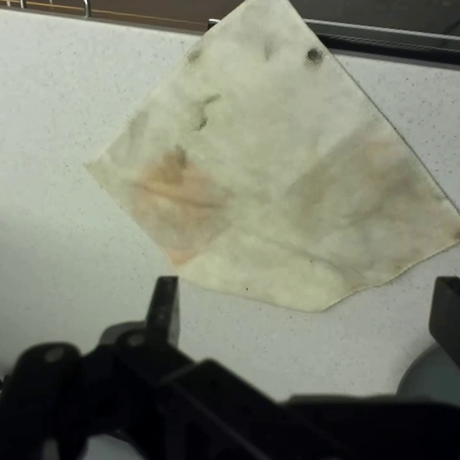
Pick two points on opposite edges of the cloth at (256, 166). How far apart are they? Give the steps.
Actual size ≈ 28.7 cm
Edges: (174, 69), (361, 291)
Apparent size = √((361 − 174)² + (291 − 69)²) = 290 px
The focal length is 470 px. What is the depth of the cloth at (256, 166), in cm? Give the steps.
Distance from the camera = focal length × actual size ÷ apparent size = 470 × 28.7 ÷ 290 = 46.5 cm
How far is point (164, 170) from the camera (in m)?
0.50
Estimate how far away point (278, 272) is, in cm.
51.0
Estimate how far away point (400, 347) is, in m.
0.49
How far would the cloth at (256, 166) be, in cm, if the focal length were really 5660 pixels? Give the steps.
Distance from the camera = focal length × actual size ÷ apparent size = 5660 × 28.7 ÷ 290 = 560.1 cm
